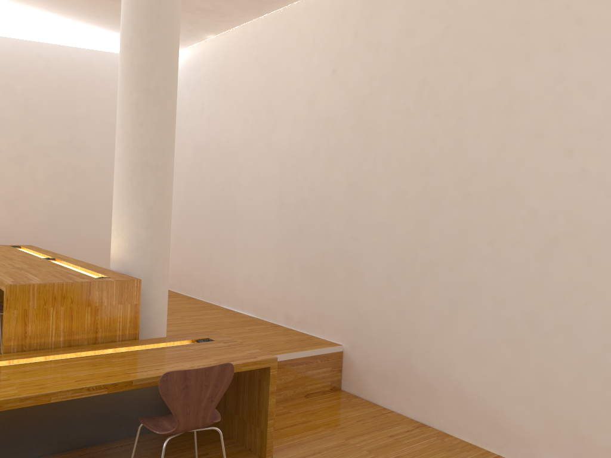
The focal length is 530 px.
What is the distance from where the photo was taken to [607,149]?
288cm

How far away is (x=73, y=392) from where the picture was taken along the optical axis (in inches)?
93.6

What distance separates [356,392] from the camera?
14.2ft

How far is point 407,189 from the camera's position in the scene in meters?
3.97

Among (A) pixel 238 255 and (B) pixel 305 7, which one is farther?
(A) pixel 238 255

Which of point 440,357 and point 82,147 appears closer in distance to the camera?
point 440,357

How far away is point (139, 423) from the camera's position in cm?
333

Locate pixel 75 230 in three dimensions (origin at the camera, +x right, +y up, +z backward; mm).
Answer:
(-2856, -19, -6570)

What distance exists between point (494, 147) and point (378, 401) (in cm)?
212

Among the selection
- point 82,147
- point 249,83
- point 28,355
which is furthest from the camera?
point 82,147

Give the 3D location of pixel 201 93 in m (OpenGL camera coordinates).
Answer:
(-1.30, 1.69, -6.60)

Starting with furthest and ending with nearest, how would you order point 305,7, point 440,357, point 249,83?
1. point 249,83
2. point 305,7
3. point 440,357

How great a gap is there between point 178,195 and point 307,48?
298 centimetres

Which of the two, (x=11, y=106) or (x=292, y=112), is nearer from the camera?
(x=292, y=112)

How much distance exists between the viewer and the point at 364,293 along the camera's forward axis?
169 inches

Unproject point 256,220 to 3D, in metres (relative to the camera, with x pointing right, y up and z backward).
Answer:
(-0.52, 0.08, -5.56)

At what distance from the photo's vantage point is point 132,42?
12.4 ft

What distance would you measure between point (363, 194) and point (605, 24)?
2.03 metres

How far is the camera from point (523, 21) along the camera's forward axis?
3280 mm

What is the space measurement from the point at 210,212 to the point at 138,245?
101 inches

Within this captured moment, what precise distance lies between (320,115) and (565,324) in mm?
2718

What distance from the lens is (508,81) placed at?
3347 mm

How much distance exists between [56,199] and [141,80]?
3310mm
